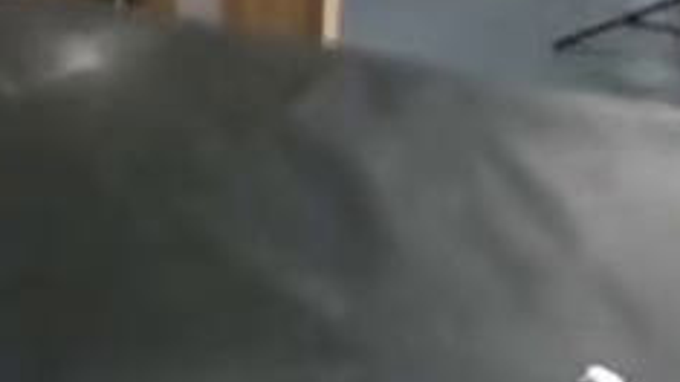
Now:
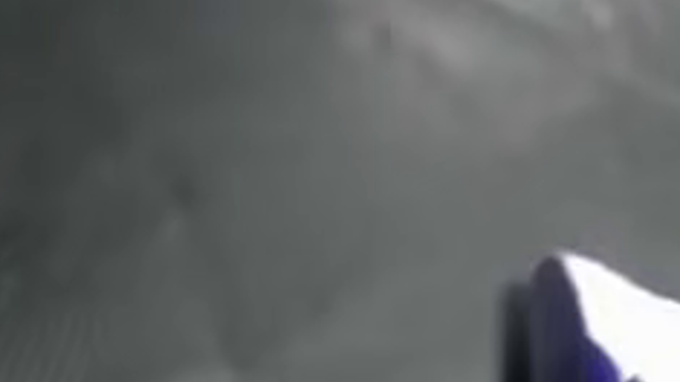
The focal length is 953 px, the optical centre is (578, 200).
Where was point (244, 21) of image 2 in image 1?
out of view
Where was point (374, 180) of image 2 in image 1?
out of view
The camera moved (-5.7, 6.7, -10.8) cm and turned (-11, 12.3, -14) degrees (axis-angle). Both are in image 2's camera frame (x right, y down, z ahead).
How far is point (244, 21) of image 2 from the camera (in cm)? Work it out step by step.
In image 1: out of view, so can't triangulate
Depth ≈ 30.6 cm
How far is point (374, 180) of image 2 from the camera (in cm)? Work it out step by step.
In image 1: out of view, so can't triangulate
Depth ≈ 29.1 cm
